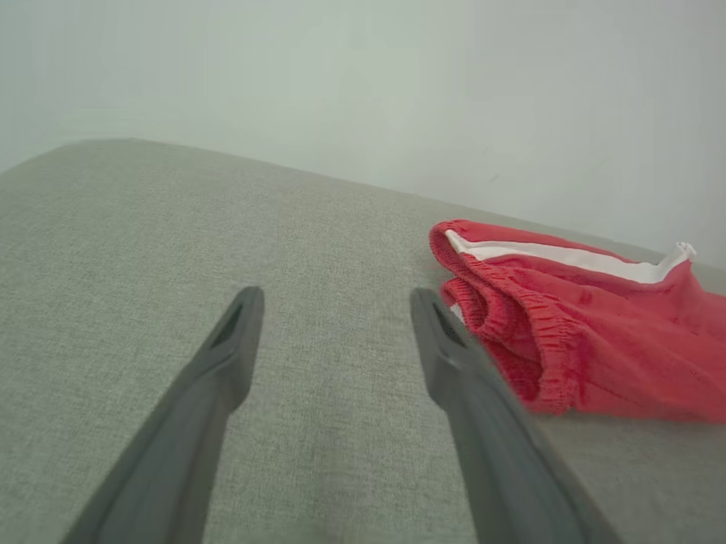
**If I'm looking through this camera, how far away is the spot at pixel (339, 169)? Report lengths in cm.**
61.5 centimetres.

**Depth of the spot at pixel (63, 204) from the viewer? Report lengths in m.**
0.265 metres.

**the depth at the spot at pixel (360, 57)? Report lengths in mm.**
528 millimetres.

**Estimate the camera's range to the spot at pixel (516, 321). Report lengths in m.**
0.219 metres.

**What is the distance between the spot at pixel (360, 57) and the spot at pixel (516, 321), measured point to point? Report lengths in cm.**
46.4 centimetres.

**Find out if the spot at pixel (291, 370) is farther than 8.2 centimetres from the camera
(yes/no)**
Yes.

